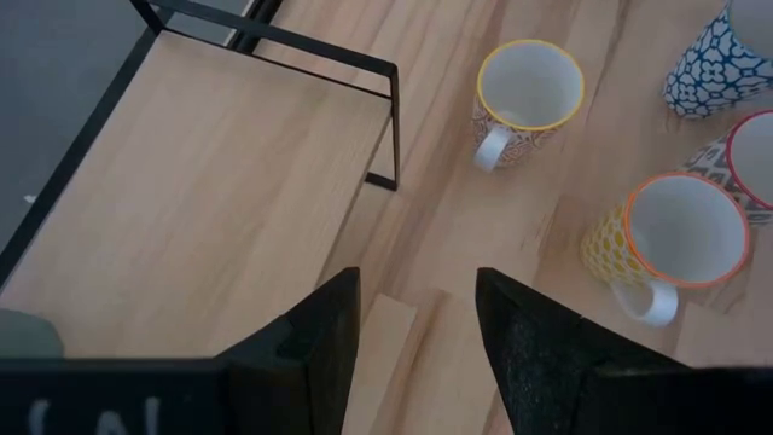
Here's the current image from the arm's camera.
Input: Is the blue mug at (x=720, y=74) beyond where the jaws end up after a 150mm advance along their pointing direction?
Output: Yes
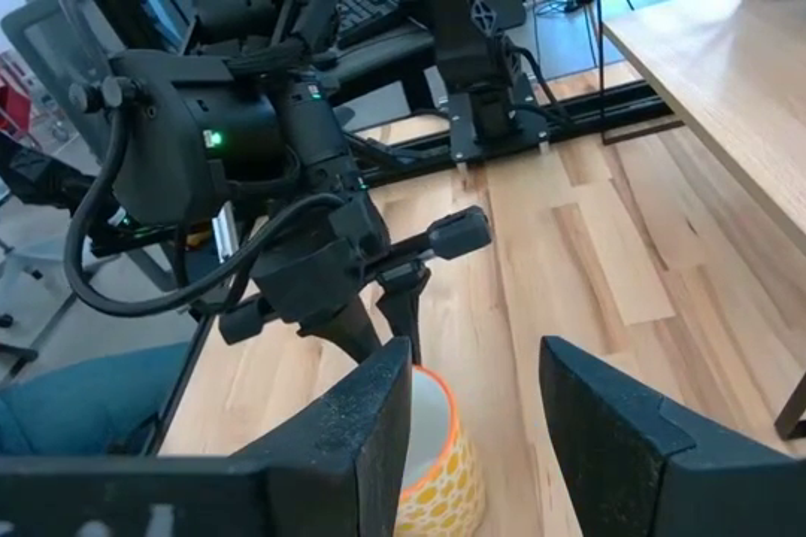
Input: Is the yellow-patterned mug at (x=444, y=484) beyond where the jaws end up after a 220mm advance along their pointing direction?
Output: No
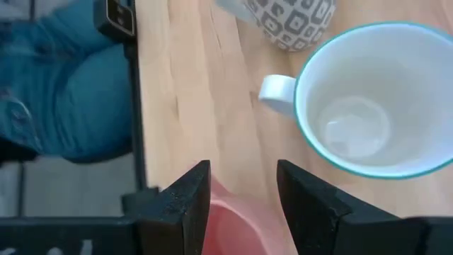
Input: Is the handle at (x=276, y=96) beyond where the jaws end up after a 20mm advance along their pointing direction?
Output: Yes
